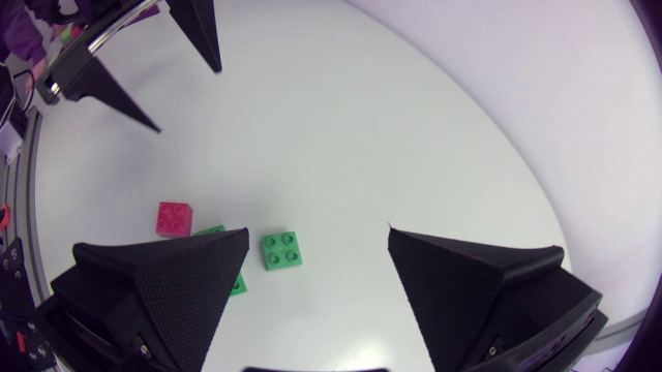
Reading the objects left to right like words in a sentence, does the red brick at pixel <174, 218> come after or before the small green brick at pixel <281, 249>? Before
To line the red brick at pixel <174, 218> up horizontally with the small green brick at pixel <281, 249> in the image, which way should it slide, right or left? Right
